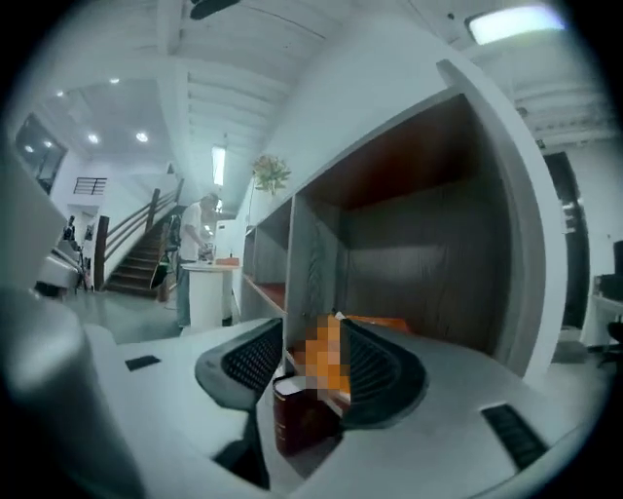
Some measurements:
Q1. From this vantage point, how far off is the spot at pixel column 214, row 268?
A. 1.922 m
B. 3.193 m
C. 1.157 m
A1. C

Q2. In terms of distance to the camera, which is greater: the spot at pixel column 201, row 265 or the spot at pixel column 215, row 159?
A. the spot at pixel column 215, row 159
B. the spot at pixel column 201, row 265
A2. A

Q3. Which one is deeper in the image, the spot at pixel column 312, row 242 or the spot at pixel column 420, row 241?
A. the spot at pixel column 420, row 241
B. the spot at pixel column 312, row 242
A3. B

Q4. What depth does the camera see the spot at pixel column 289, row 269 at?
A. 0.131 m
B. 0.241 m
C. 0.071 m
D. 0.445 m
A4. B

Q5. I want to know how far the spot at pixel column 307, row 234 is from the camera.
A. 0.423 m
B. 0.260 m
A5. B

